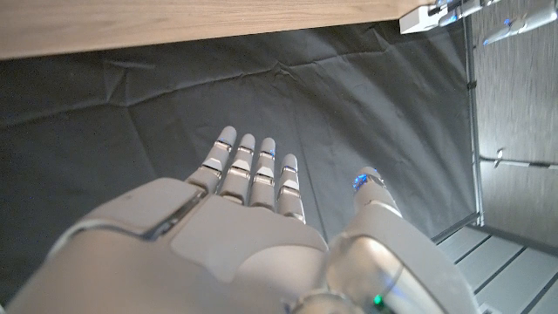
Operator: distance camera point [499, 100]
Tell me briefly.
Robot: Along the camera's viewing axis, point [499, 100] is 1.248 meters out.
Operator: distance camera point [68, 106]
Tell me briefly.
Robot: Along the camera's viewing axis, point [68, 106] is 0.387 meters out.
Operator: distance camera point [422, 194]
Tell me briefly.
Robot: Along the camera's viewing axis, point [422, 194] is 0.783 meters out.
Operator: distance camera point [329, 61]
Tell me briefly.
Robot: Along the camera's viewing axis, point [329, 61] is 0.617 meters out.
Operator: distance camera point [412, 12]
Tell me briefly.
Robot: Along the camera's viewing axis, point [412, 12] is 0.627 meters out.
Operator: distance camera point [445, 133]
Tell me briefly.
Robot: Along the camera's viewing axis, point [445, 133] is 0.806 meters out.
